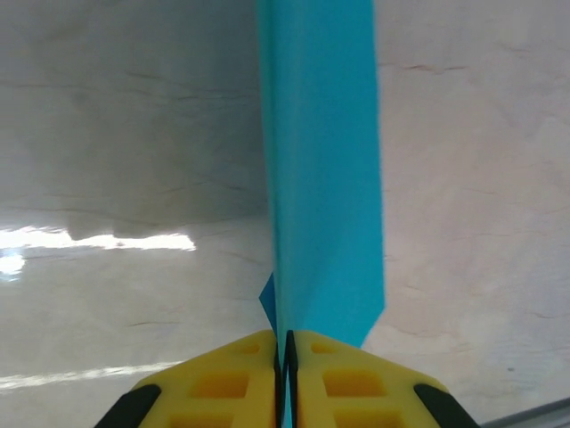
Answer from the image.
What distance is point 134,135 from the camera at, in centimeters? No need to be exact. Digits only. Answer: 10
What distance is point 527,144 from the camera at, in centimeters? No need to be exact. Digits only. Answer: 17
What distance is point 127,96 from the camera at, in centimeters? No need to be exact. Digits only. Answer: 9
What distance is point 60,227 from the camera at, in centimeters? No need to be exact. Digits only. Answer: 10
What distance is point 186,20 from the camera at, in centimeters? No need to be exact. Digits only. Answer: 9
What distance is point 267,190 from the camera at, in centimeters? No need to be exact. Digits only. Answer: 12
